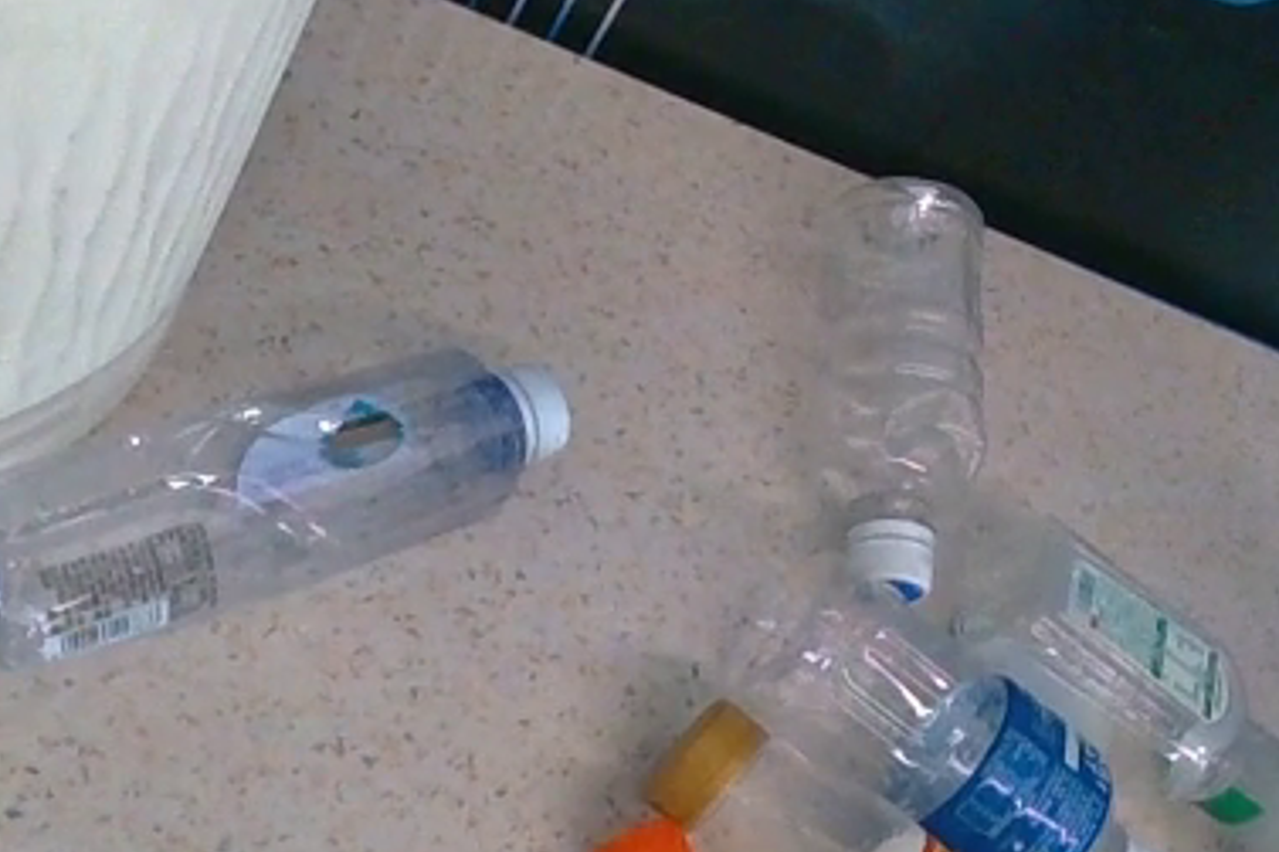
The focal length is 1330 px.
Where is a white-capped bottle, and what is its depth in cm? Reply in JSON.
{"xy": [900, 381], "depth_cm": 47.8}
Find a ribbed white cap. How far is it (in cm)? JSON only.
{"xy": [887, 551], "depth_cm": 46.6}
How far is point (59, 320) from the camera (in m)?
0.303
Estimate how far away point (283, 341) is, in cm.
43.5
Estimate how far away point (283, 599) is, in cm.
39.5
